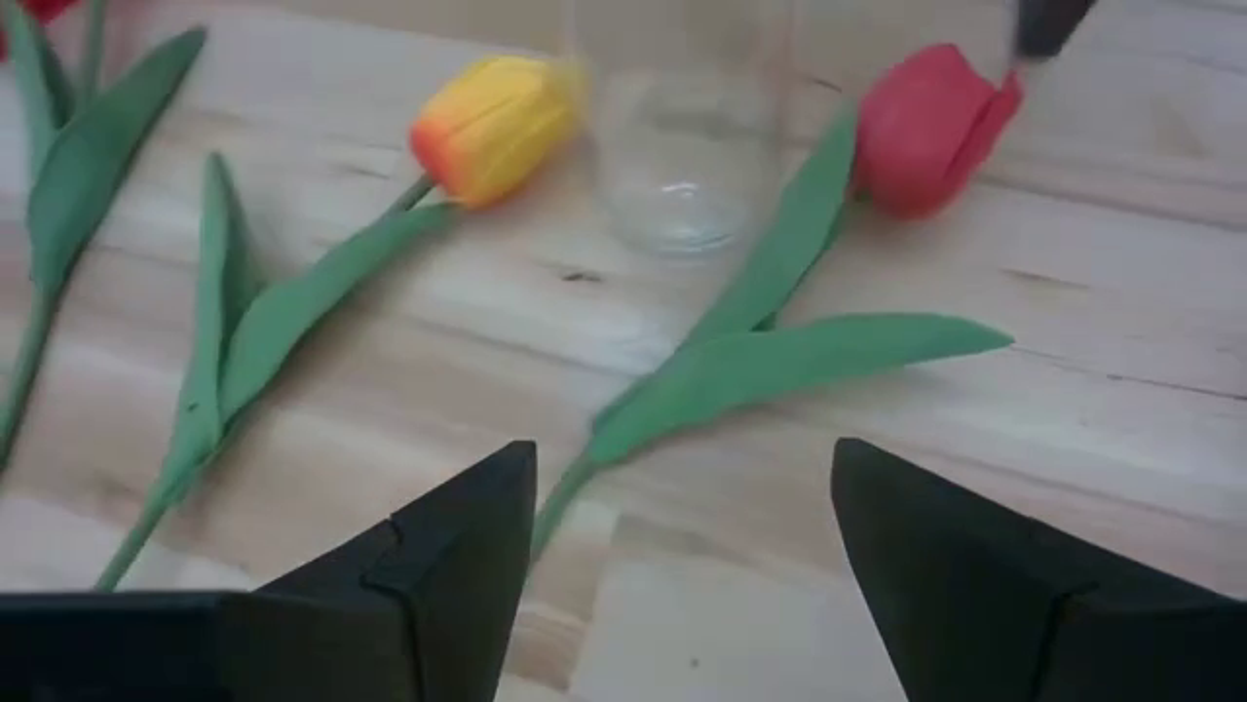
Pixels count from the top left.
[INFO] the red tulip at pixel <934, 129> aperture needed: 1.3 inches
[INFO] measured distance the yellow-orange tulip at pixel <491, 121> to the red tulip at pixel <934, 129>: 4.2 inches
